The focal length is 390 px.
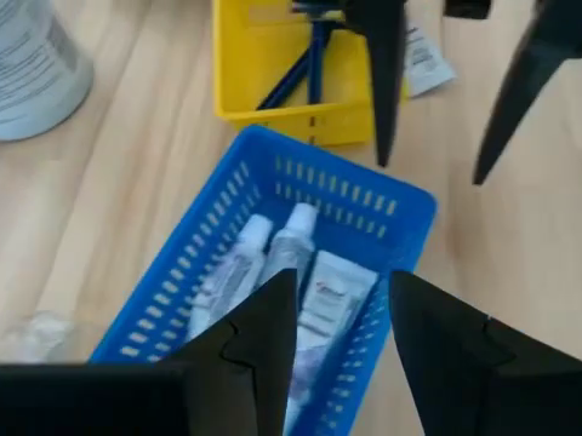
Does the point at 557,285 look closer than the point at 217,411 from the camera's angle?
No

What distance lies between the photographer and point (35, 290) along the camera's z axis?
249 millimetres

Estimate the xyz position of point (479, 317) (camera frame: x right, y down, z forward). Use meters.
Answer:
(0.036, 0.019, 0.072)

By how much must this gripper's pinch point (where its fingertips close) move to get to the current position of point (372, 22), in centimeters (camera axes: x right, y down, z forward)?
(1.8, -10.0, 5.0)

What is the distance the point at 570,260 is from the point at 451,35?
0.20 metres

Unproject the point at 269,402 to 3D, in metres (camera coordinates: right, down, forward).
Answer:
(-0.004, 0.034, 0.071)

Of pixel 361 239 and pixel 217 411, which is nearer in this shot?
pixel 217 411

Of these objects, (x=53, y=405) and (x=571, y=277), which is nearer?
(x=53, y=405)

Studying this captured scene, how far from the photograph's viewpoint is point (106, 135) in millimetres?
297

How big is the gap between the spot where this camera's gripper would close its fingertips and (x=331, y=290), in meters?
0.12

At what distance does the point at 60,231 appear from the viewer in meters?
0.27

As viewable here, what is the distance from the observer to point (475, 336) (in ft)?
0.21

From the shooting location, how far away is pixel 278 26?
32.7 centimetres

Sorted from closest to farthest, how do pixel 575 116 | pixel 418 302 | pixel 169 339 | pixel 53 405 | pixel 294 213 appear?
1. pixel 53 405
2. pixel 418 302
3. pixel 169 339
4. pixel 294 213
5. pixel 575 116

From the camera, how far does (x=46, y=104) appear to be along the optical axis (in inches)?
11.23

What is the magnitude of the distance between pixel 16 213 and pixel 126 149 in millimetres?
84

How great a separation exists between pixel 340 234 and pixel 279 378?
0.17 metres

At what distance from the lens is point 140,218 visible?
0.873 ft

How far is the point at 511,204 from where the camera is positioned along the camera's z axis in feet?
0.83

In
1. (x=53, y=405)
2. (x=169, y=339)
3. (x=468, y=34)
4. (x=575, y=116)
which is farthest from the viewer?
(x=468, y=34)

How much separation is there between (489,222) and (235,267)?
16.5 centimetres

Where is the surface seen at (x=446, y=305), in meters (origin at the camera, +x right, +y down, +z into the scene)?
(0.032, 0.018, 0.078)

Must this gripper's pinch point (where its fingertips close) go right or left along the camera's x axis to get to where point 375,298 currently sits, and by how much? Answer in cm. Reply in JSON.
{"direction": "right", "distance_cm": 3.2}

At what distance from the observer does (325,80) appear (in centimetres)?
30.2

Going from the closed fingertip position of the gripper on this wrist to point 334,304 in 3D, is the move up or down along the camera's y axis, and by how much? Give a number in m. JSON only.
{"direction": "down", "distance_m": 0.028}

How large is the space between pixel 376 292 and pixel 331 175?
0.235ft

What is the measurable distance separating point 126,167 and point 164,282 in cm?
12.2
